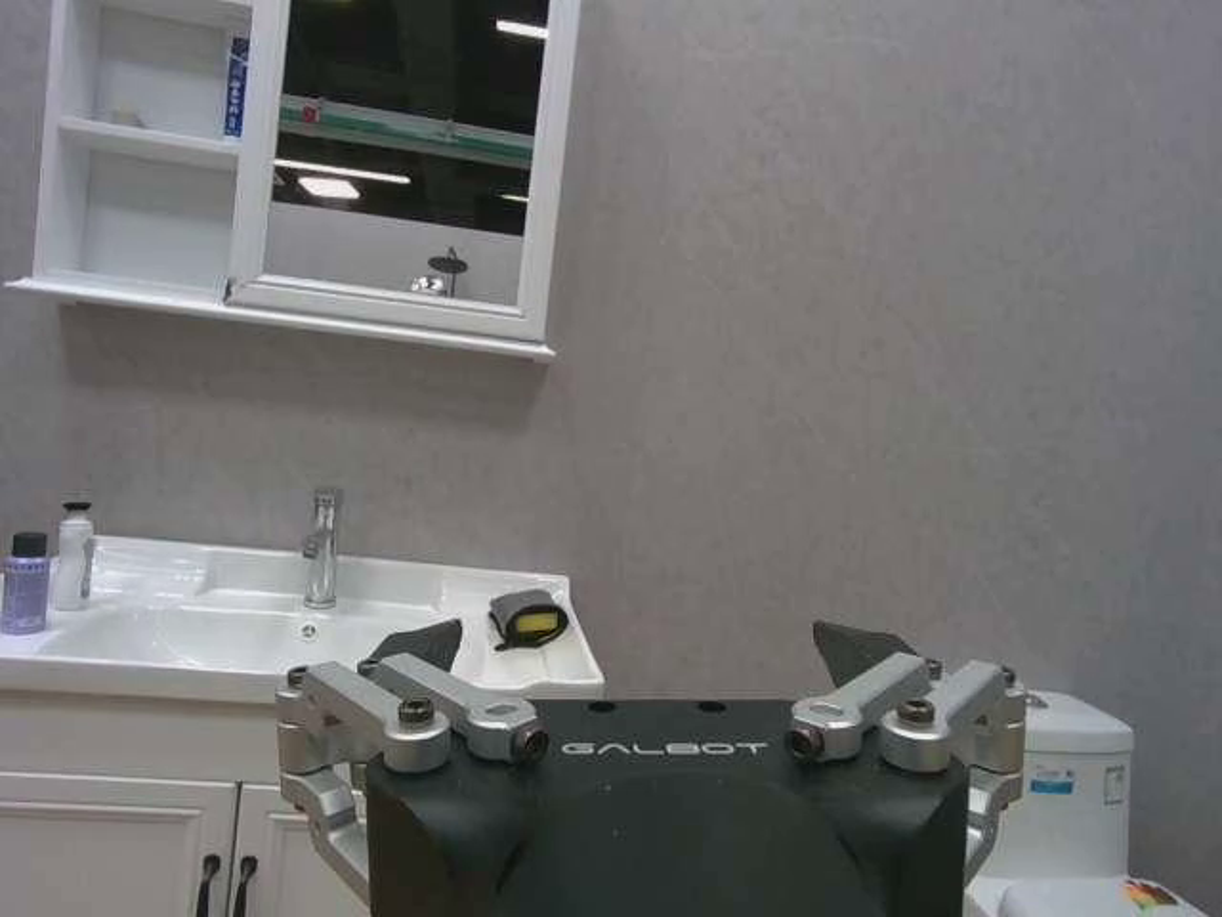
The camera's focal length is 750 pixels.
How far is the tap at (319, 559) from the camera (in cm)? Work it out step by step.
Real size ≈ 19.7 cm
Edges: (316, 608), (325, 488)
Size in the image = √((325 - 316)² + (608 - 488)²) = 120 px
Distance from the camera = focal length × real size / size in the image = 750 × 19.7 / 120 = 123.1 cm
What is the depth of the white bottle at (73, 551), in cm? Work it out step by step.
Real size ≈ 14.4 cm
Edges: (69, 607), (78, 502)
Size in the image = √((78 - 69)² + (607 - 502)²) = 105 px
Distance from the camera = focal length × real size / size in the image = 750 × 14.4 / 105 = 102.9 cm
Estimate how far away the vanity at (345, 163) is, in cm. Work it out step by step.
Real size ≈ 76.0 cm
Edges: (42, 140), (562, 180)
Size in the image = √((562 - 42)² + (180 - 140)²) = 522 px
Distance from the camera = focal length × real size / size in the image = 750 × 76.0 / 522 = 109.2 cm
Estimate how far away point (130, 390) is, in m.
1.211
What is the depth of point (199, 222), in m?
1.206
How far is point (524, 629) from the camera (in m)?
1.121
